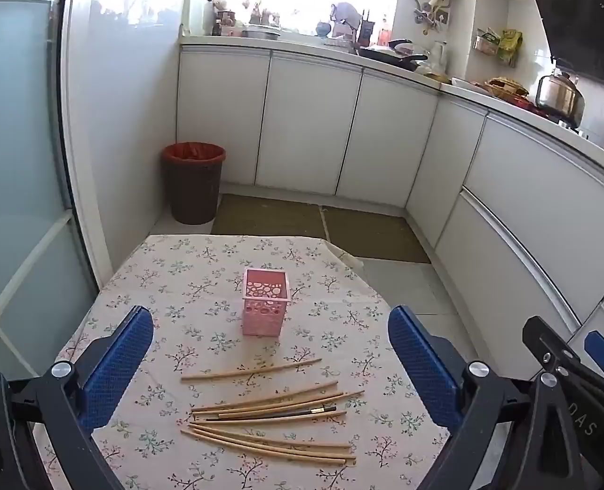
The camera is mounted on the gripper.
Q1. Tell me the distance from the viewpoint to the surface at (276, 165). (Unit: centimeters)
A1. roughly 133.1 centimeters

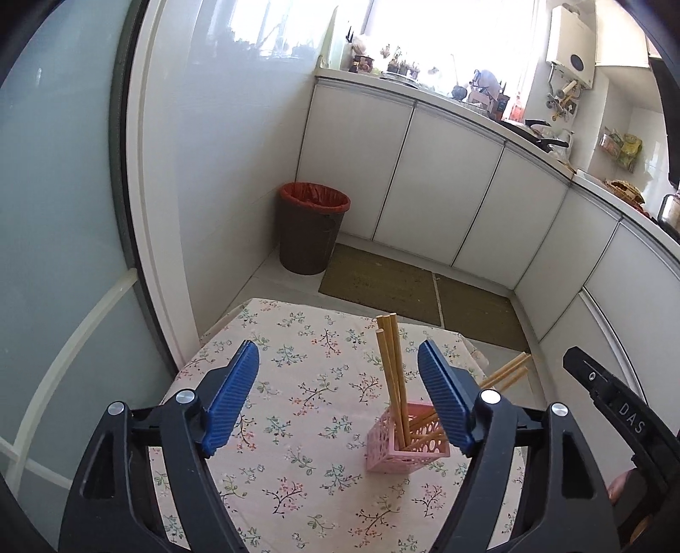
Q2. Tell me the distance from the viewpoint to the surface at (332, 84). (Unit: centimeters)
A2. roughly 81.9 centimeters

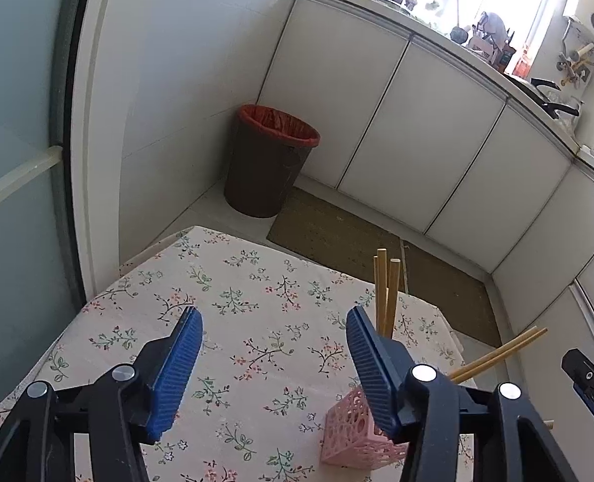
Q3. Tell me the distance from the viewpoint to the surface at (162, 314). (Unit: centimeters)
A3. roughly 33.3 centimeters

